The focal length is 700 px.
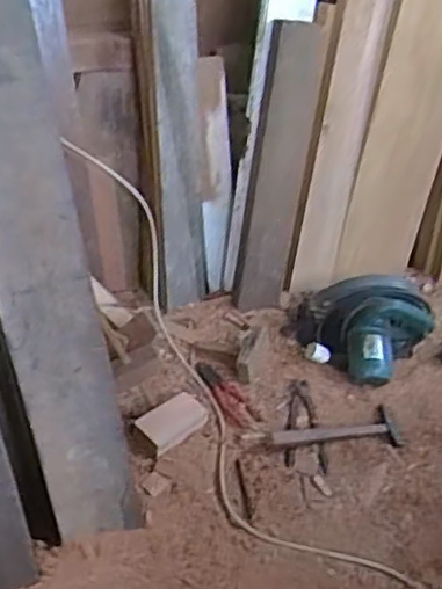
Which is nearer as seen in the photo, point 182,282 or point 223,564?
point 223,564

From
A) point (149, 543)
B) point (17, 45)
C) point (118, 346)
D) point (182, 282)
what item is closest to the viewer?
point (17, 45)

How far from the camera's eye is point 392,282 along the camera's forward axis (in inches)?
59.21

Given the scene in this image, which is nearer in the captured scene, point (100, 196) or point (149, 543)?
point (149, 543)

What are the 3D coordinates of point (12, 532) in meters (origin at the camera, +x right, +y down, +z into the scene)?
(-0.326, 0.374, 1.039)

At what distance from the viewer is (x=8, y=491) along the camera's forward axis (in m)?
1.008

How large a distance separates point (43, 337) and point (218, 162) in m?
0.719

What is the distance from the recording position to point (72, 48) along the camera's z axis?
1.459 m

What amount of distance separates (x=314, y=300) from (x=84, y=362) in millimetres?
684

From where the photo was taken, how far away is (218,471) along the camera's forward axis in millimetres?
1302

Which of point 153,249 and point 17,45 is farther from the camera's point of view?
point 153,249

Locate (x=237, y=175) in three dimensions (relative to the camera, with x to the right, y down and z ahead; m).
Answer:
(0.030, -0.267, 1.646)

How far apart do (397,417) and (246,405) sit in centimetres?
29.8

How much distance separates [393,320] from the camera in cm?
153.3

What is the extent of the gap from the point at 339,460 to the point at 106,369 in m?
0.524

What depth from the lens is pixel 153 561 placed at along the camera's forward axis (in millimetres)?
1172

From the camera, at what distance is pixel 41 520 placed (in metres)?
1.160

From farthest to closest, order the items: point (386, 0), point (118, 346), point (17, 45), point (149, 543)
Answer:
point (386, 0) → point (118, 346) → point (149, 543) → point (17, 45)

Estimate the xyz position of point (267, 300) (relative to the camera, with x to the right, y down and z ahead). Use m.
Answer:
(0.101, 0.018, 1.652)

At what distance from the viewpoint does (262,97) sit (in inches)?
65.43

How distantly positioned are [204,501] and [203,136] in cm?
78.6

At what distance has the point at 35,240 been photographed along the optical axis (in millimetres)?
1003

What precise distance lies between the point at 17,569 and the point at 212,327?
2.360 feet
